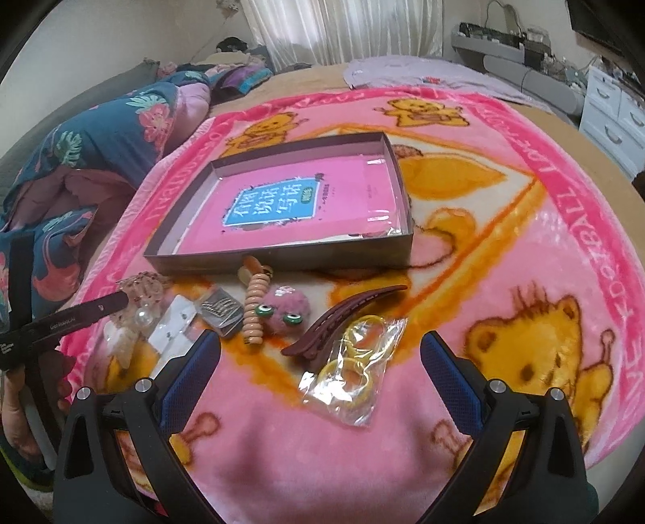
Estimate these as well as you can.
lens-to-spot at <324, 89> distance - 728 mm
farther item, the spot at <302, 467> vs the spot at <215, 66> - the spot at <215, 66>
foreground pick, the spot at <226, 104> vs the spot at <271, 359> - the spot at <271, 359>
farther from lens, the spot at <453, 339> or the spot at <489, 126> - the spot at <489, 126>
